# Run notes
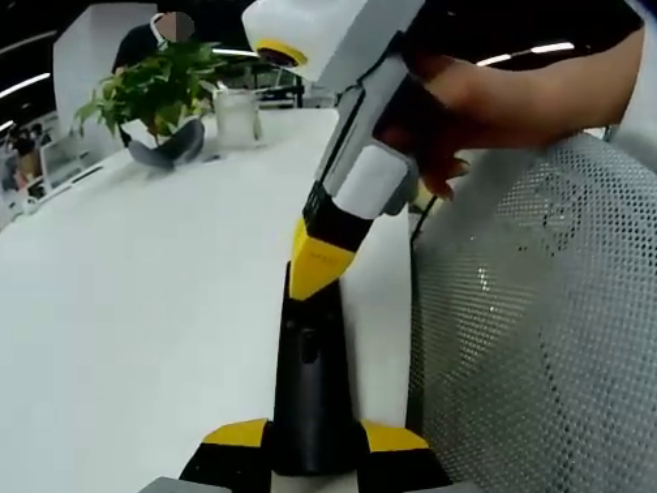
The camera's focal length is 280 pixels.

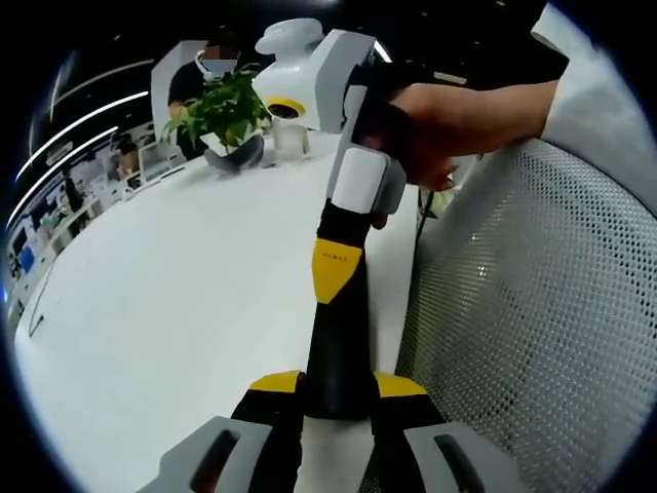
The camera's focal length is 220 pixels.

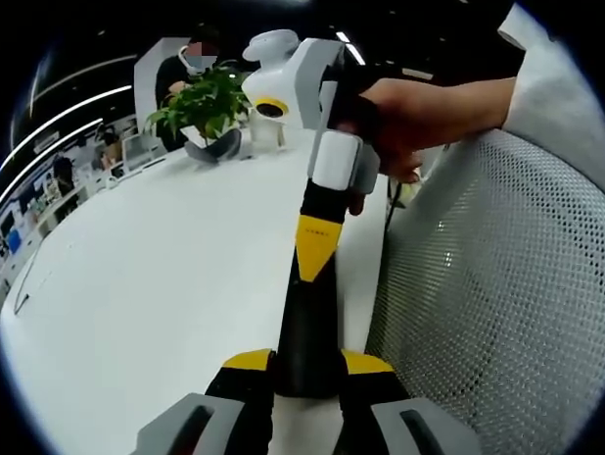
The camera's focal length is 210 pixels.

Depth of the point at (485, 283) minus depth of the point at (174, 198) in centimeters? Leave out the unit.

-27.8

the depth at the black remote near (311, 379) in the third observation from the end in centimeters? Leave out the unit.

12.5

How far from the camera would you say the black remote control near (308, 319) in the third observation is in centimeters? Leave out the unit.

12.6

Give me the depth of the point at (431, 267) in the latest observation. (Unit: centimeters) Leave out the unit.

13.1

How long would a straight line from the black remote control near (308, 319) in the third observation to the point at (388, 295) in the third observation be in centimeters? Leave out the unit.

8.4

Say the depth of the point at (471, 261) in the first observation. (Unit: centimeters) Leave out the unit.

16.7

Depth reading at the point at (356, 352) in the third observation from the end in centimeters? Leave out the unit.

15.6

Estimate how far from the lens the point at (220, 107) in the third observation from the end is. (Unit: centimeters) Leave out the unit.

49.8

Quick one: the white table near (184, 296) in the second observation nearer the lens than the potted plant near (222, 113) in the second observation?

yes

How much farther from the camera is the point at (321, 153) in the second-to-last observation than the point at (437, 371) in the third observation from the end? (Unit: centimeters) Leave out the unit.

47.4

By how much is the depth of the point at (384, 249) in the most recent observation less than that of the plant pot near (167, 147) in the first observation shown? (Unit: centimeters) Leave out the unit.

28.6

